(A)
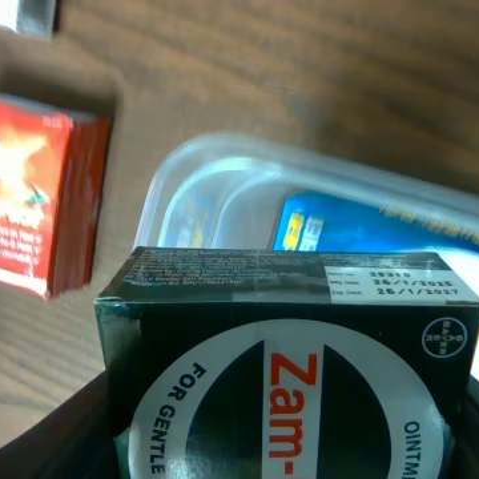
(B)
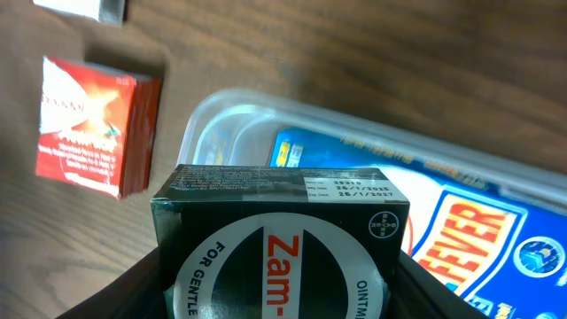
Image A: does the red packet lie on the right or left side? Left.
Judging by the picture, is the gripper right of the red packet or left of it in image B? Right.
